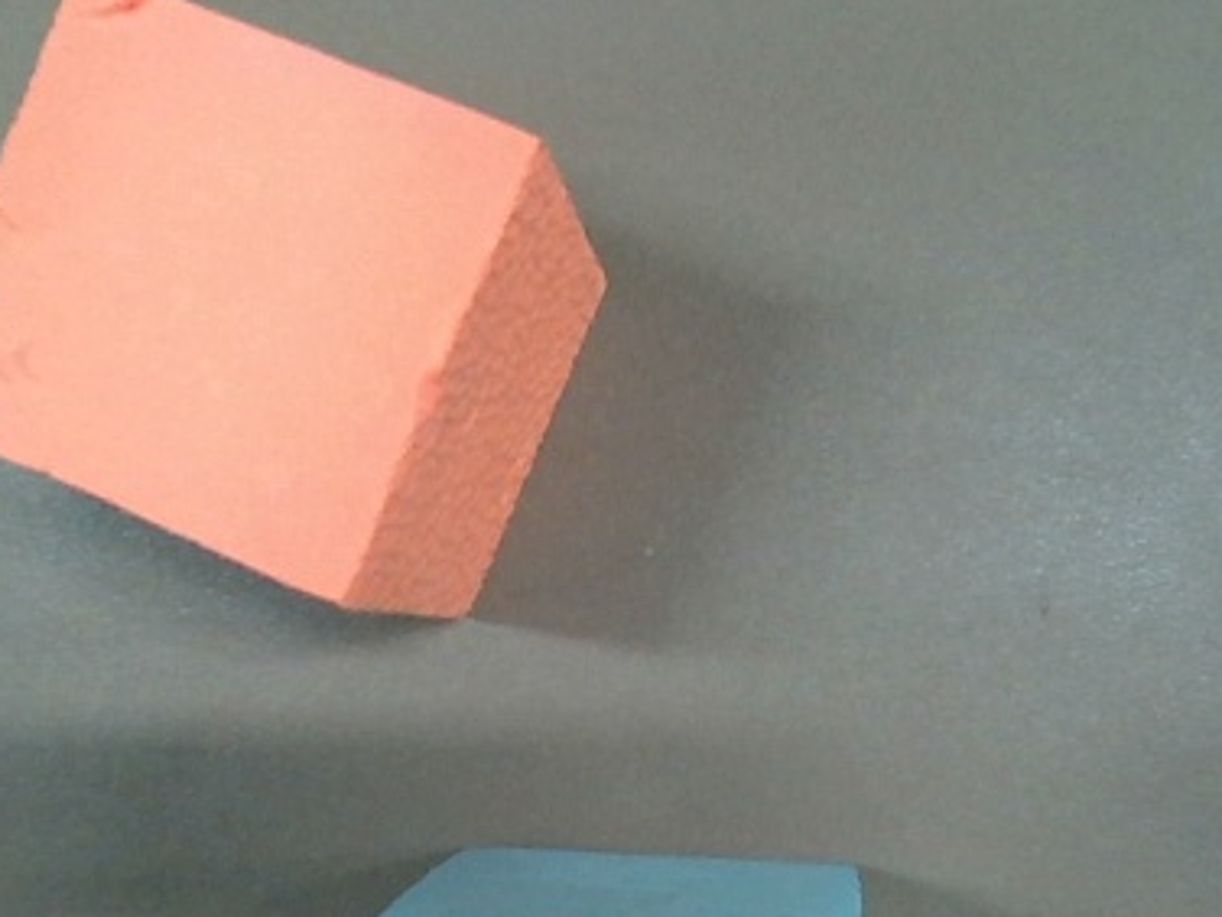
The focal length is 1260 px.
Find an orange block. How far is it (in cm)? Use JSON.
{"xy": [248, 291], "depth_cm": 14.9}
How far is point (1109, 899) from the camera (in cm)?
19.6
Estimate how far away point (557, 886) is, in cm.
16.6
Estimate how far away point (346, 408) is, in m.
0.148
